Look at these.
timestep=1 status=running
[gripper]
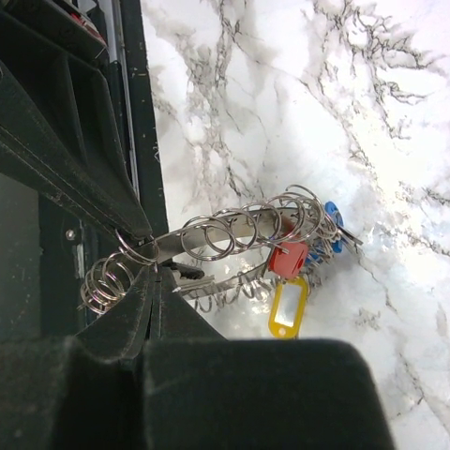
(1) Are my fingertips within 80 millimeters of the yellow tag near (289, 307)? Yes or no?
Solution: No.
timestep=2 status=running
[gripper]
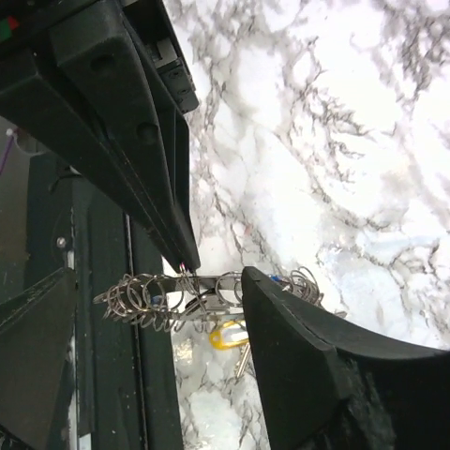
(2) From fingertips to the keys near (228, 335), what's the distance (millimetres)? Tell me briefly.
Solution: Something like 208 millimeters.
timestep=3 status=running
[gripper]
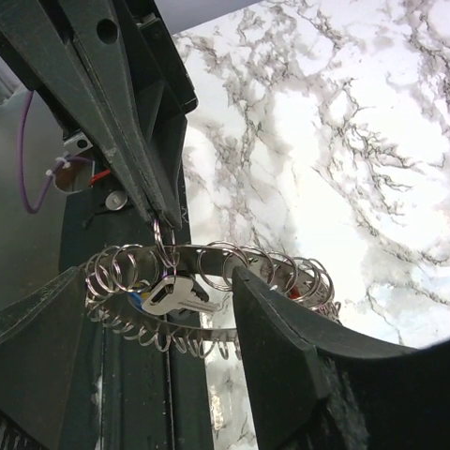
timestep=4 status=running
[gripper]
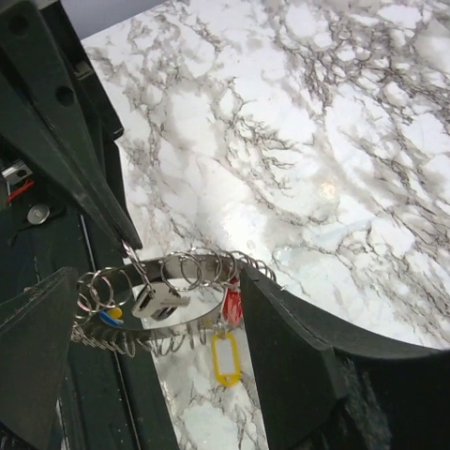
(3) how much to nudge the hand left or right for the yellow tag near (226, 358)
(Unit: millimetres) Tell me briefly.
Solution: Should be 56 millimeters right.
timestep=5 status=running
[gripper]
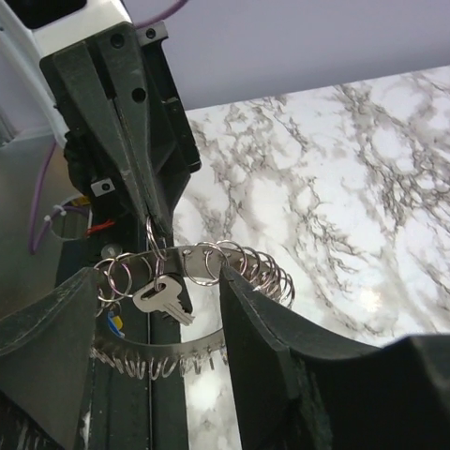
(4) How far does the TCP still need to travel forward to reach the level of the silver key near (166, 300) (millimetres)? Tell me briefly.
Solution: That'd be 8 millimeters.
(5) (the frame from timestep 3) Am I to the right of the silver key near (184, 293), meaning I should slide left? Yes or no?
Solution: No.
